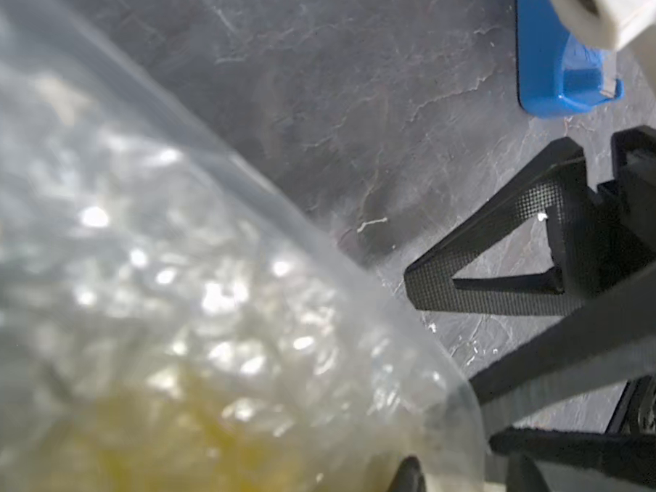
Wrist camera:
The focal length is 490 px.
Is the camera more than 15 cm away from the surface at (514, 490)?
Answer: nope
Give the range difference of the surface at (507, 152) relative to the surface at (329, 1).
Answer: Something like 7.2 cm.
Give me the range from the camera to the surface at (408, 474).
Answer: Around 8.9 cm.
Estimate the camera's range to the surface at (388, 191).
Answer: 19.8 cm.
What's the depth of the surface at (485, 337) in this frame?
Answer: About 24.6 cm.
